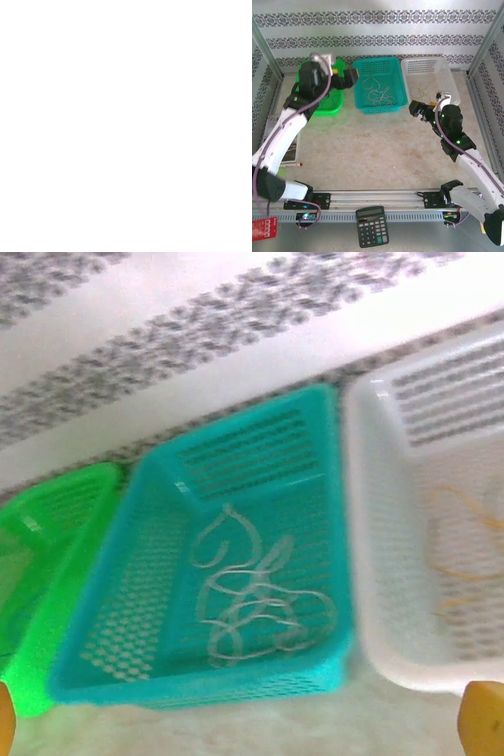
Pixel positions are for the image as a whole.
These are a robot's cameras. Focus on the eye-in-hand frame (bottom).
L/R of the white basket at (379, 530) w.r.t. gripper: Right
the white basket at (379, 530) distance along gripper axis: 0.24 metres
